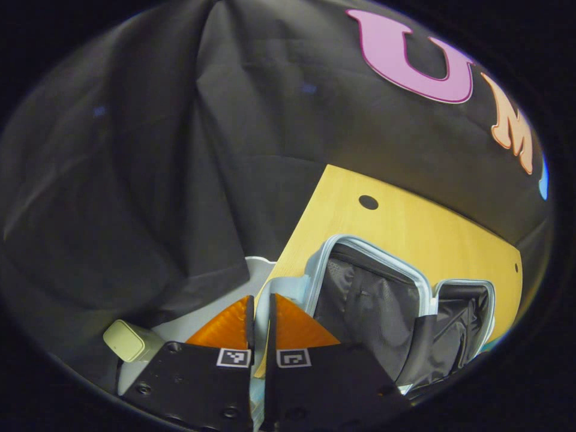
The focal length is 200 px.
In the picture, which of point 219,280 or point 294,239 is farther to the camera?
point 219,280

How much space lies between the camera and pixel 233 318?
0.099 meters

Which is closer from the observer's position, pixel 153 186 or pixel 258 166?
pixel 153 186

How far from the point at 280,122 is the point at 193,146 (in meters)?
0.256

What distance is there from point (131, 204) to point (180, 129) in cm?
26.2

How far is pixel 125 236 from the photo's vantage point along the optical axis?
1.241 feet

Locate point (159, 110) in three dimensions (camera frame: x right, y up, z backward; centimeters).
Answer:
(-30.0, 30.1, -32.2)

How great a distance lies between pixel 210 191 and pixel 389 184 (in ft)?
1.780

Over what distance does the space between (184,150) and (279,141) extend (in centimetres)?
27.2

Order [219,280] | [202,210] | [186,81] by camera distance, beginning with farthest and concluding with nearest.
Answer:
[219,280]
[202,210]
[186,81]

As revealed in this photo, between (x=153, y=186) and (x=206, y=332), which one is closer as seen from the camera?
(x=206, y=332)

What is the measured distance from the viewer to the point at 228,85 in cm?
38.4

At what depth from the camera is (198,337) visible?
7.4cm

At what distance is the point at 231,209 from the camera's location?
69.7 centimetres

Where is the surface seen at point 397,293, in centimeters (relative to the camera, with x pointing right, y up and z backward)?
(16.3, -12.4, -22.6)

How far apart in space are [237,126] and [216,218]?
353 millimetres

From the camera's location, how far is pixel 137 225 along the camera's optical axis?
407 mm

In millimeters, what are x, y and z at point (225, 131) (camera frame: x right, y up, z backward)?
(-176, 287, -494)

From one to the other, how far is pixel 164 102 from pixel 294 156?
0.406 metres

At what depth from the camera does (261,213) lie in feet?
2.445

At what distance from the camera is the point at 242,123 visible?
1.562ft

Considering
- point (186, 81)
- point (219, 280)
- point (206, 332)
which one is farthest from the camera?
point (219, 280)

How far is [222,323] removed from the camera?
0.303 ft
